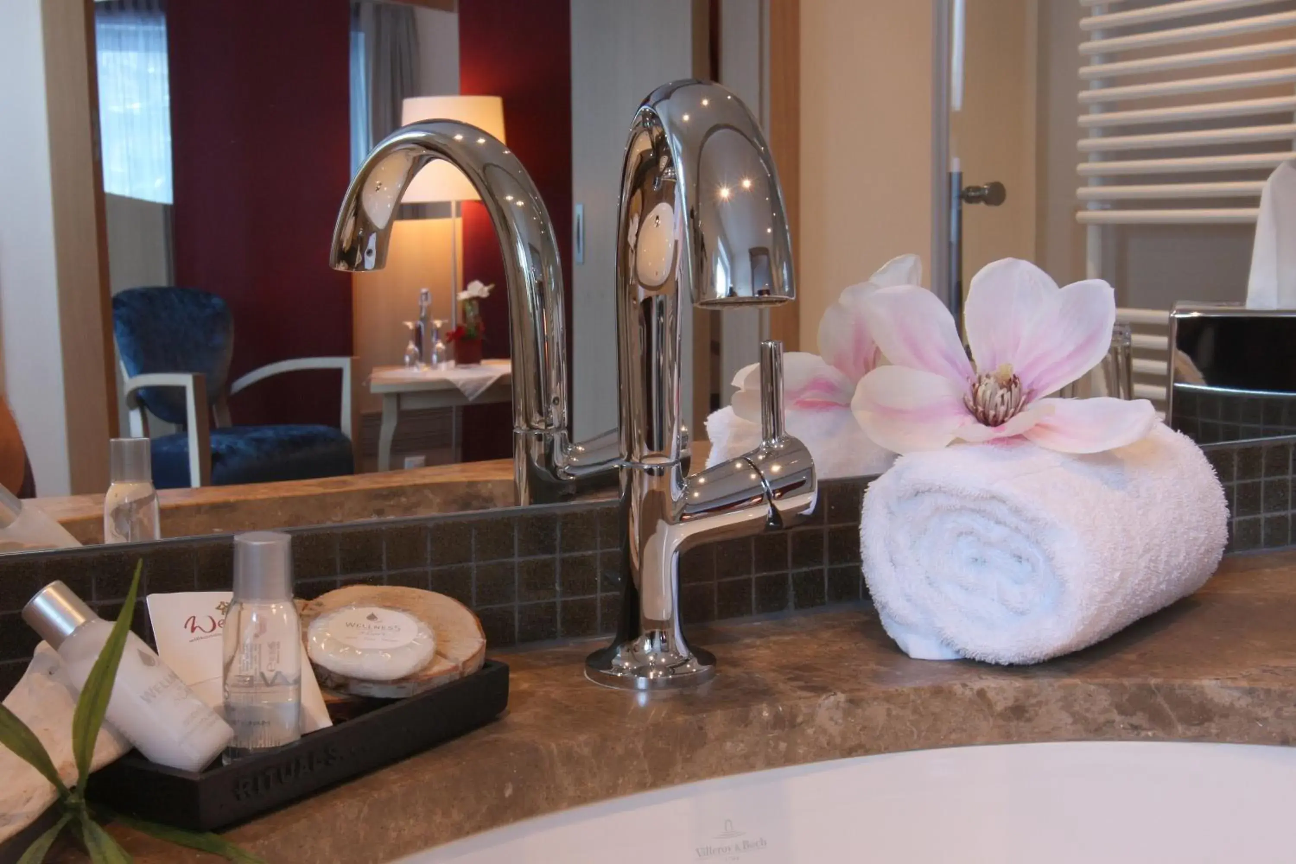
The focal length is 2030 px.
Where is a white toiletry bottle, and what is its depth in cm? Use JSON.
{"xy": [263, 645], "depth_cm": 99.0}
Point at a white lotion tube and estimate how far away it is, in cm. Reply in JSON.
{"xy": [134, 685], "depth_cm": 95.7}
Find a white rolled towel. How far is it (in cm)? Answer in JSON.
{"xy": [1037, 543], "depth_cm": 118.6}
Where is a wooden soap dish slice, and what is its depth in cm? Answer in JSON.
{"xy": [425, 610], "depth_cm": 113.4}
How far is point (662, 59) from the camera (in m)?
1.34
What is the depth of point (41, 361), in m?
1.18
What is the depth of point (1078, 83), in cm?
160.5
